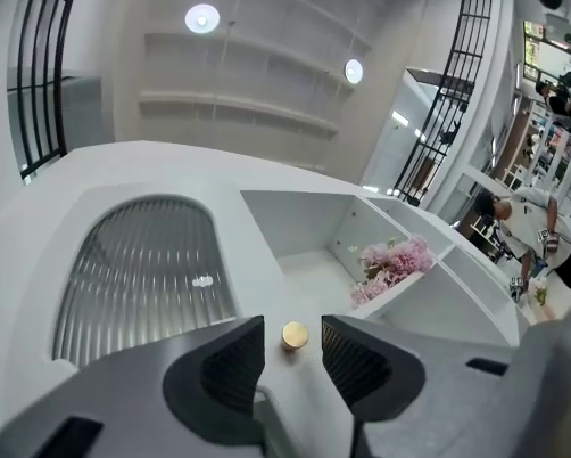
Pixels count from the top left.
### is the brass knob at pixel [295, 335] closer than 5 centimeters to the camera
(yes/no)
no

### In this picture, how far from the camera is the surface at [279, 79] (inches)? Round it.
131 inches

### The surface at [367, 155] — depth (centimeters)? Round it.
456 centimeters

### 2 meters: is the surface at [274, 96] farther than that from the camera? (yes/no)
yes

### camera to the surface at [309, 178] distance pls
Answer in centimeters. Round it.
142 centimeters

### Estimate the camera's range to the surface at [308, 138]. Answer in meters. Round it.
4.70 meters

